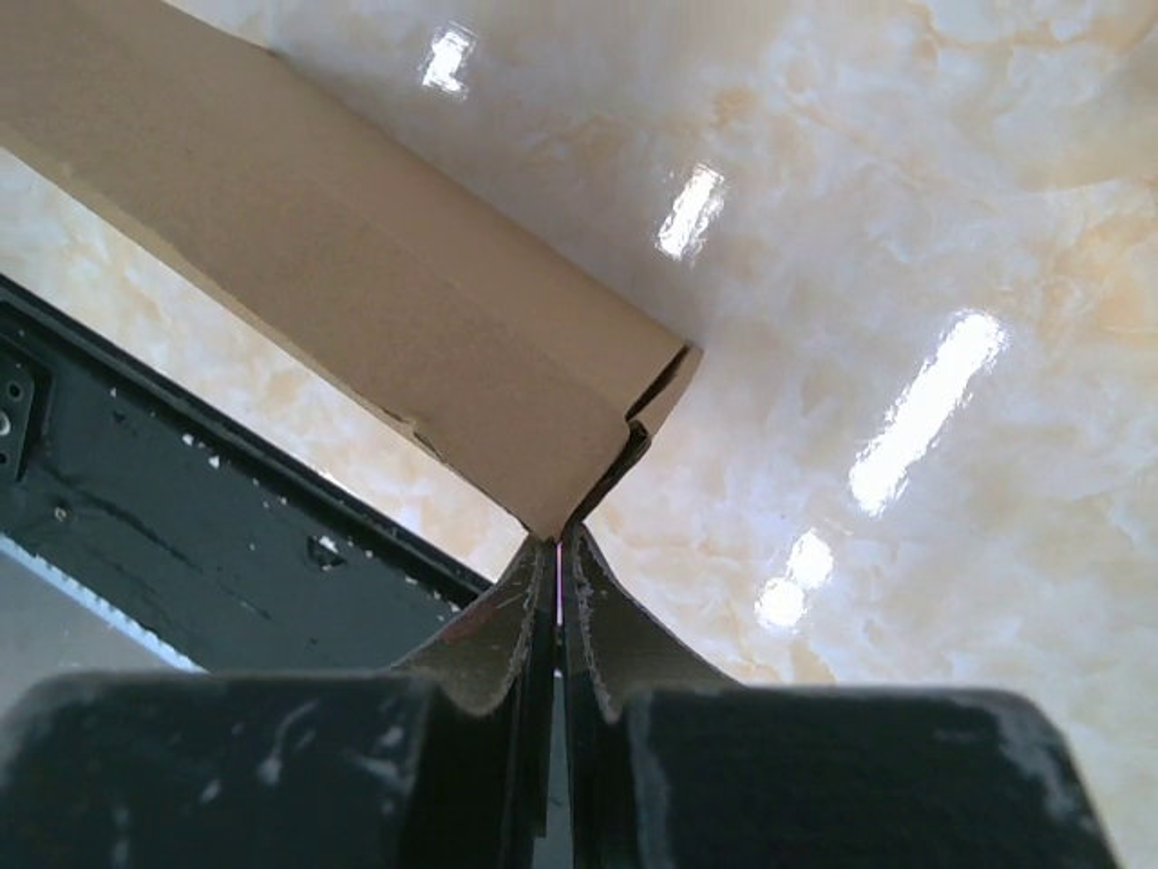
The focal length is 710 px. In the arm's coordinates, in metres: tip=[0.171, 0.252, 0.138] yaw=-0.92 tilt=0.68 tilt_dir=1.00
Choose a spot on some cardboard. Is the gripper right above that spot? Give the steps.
Cardboard: at (493, 352)
Spot straight below the gripper: (655, 416)
Offset right in the image ~ -0.012 m
Offset up in the image ~ 0.038 m
Image right, in the arm's axes = (cos(yaw), sin(yaw)) = (cos(-0.92), sin(-0.92)) = (0.606, -0.796)
Image up, in the arm's axes = (-sin(yaw), cos(yaw)) = (0.796, 0.606)
Move = offset right * image right + offset up * image up = -0.012 * (0.606, -0.796) + 0.038 * (0.796, 0.606) = (0.023, 0.033) m
Goal = tip + move = (0.171, 0.252) + (0.023, 0.033) = (0.194, 0.285) m
Distance to move = sqrt(0.023**2 + 0.033**2) = 0.040 m
Lined up (within 0.02 m)? 0.040 >= 0.02, so no
